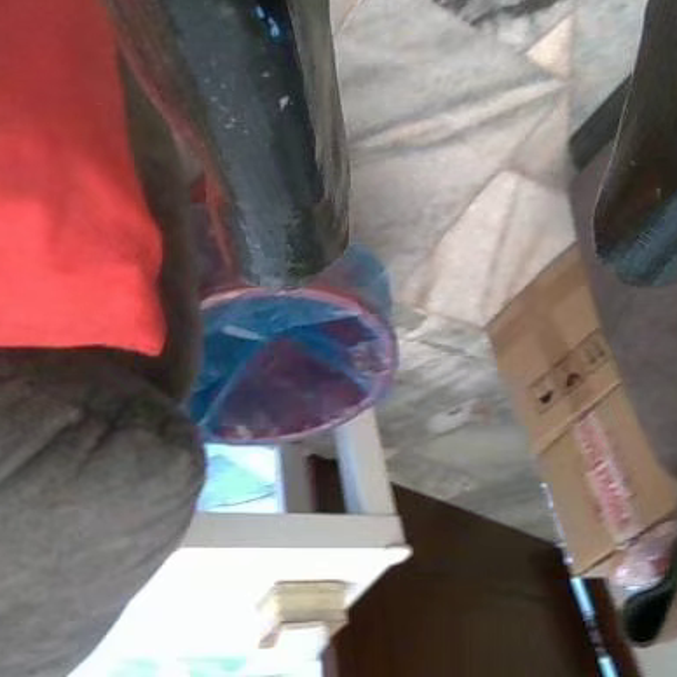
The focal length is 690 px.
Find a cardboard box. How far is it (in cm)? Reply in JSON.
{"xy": [609, 485], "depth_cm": 91.0}
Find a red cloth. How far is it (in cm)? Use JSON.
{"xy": [7, 232], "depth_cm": 26.4}
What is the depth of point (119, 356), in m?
0.354
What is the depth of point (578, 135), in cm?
91.9
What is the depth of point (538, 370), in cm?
105.9
